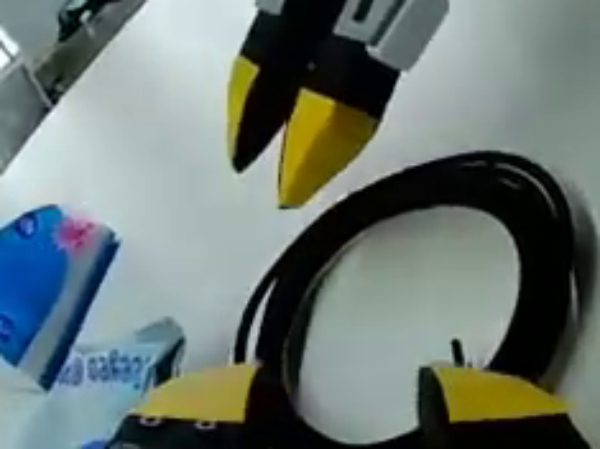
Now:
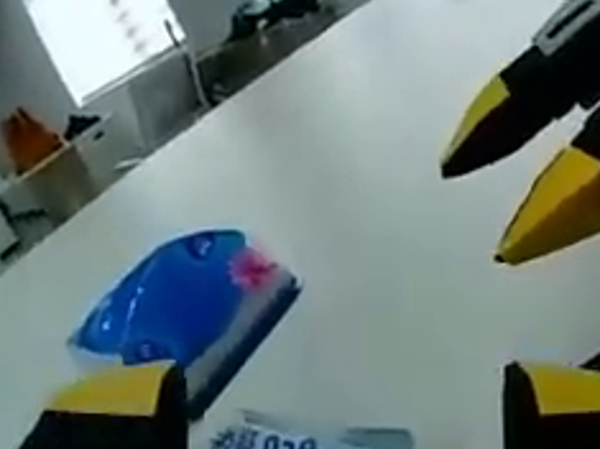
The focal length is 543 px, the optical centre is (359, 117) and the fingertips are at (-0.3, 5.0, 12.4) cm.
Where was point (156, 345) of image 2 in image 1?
[8, 319]
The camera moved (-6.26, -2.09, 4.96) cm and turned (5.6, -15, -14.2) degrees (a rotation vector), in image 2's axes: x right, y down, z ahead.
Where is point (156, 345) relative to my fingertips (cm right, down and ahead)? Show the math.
In image 1: (8, 319)
Lens distortion: too large to triangulate
Depth by eye ≈ 27.5 cm
Right of the camera ≈ -11.6 cm
Down from the camera ≈ 13.0 cm
Offset = (right, down, depth) − fingertips = (-11.6, 13.0, 27.5) − (-0.3, 5.0, 12.4) = (-11.3, 8.0, 15.1) cm
Between the fingers? no
